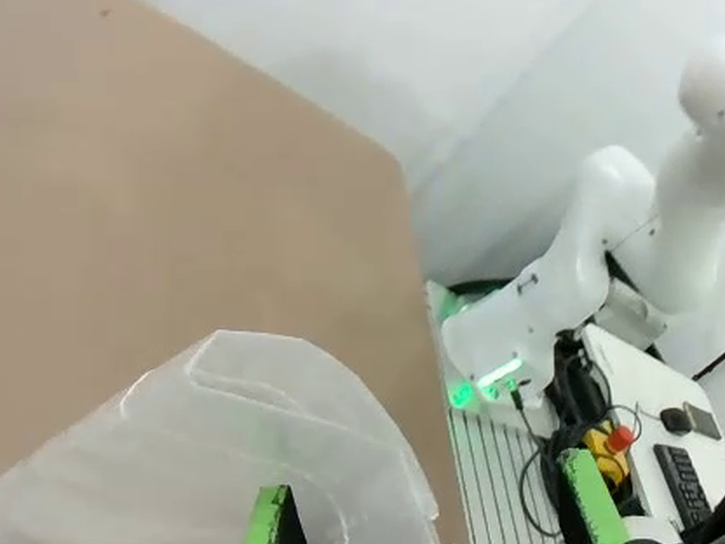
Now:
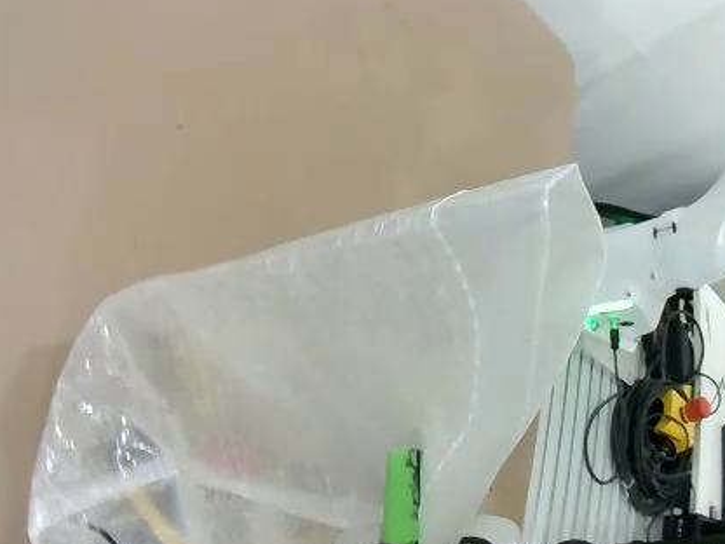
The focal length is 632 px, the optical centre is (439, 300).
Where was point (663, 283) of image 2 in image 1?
[542, 333]
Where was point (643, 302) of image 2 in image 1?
[532, 357]
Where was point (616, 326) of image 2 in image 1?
[515, 388]
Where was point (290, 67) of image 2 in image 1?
[136, 229]
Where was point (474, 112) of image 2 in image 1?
[315, 228]
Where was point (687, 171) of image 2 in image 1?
[545, 231]
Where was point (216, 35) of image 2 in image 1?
[66, 215]
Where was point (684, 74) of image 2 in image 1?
[513, 141]
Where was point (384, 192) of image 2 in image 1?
[249, 320]
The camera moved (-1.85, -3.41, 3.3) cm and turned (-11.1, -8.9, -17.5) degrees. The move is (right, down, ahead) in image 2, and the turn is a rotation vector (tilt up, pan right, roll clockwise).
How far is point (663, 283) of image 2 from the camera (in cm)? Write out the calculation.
Same point in image 1: (542, 333)
Lens distortion: too large to triangulate
Estimated depth ≈ 85.7 cm
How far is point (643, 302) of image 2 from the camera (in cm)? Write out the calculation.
Same point in image 1: (532, 357)
Lens distortion: too large to triangulate
Estimated depth ≈ 89.1 cm
